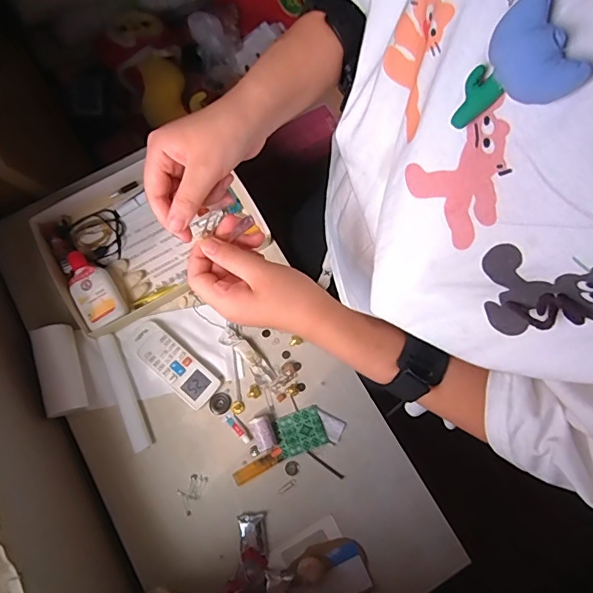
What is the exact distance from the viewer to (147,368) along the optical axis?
0.672 metres

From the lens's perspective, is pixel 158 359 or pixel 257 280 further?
pixel 158 359

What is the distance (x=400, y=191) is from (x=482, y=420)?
0.178 metres

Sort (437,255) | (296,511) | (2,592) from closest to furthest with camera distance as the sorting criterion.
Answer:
(437,255) < (2,592) < (296,511)

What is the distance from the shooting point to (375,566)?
0.612 m

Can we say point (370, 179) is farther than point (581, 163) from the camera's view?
Yes

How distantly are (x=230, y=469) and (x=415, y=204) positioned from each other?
0.487m

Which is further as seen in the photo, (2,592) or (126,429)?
(126,429)

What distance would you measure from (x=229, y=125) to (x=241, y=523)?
516 mm

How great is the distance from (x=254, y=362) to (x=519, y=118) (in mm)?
516

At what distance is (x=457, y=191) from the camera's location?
270mm

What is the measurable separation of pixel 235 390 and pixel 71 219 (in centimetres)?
37.6

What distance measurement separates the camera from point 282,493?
0.635 metres

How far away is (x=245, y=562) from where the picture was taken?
599mm

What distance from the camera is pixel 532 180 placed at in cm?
22.2

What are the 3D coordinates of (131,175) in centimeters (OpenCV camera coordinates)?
(-26.2, -19.2, 72.7)

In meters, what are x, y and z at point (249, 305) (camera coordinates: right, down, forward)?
(-0.036, 0.007, 0.349)

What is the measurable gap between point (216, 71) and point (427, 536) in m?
1.061

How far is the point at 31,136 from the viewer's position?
1.033 metres

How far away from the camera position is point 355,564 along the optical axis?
2.001ft

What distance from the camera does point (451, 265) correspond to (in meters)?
0.287

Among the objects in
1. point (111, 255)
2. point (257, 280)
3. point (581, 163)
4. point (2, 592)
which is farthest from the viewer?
point (111, 255)

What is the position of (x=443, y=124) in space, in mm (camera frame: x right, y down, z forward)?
(83, -98, 260)
